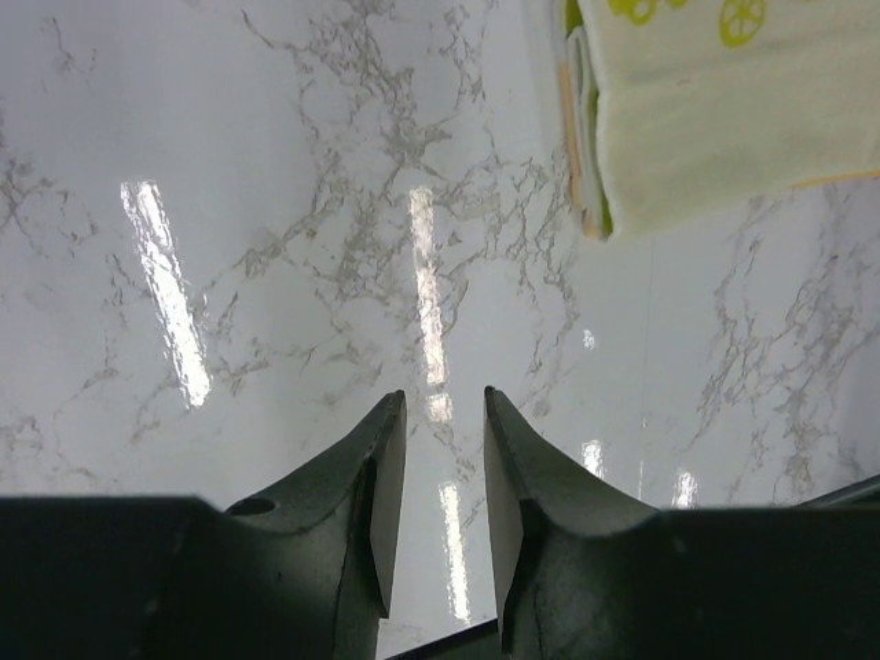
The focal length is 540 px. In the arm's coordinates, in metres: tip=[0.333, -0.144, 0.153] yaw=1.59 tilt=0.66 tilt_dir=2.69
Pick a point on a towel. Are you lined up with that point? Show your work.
Towel: pixel (734, 99)
Spot straight below the gripper: (353, 290)
Offset right in the image ~ 0.216 m
Offset up in the image ~ 0.096 m
Image right, in the arm's axes = (cos(yaw), sin(yaw)) = (cos(1.59), sin(1.59)) = (-0.019, 1.000)
Image up, in the arm's axes = (-sin(yaw), cos(yaw)) = (-1.000, -0.019)
Move = offset right * image right + offset up * image up = 0.216 * (-0.019, 1.000) + 0.096 * (-1.000, -0.019) = (-0.100, 0.214) m
Target = tip + move = (0.333, -0.144) + (-0.100, 0.214) = (0.233, 0.070) m
Length of the move = sqrt((-0.100)**2 + 0.214**2) = 0.236 m
Lined up (within 0.02 m)? 0.236 >= 0.02, so no
